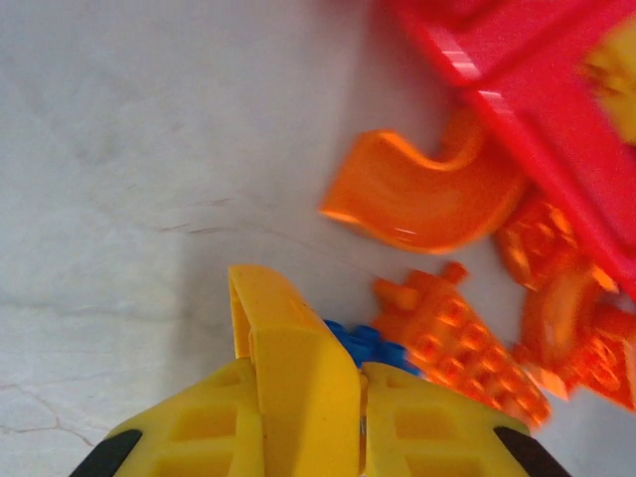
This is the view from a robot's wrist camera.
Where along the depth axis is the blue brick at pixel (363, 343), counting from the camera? 13.2 centimetres
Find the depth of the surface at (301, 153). 12.9 centimetres
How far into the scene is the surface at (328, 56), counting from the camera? 12.8 centimetres
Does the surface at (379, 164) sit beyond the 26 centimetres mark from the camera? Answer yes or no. No
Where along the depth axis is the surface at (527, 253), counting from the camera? 16.7 centimetres
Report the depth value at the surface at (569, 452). 22.7 centimetres
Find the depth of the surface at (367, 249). 14.5 centimetres
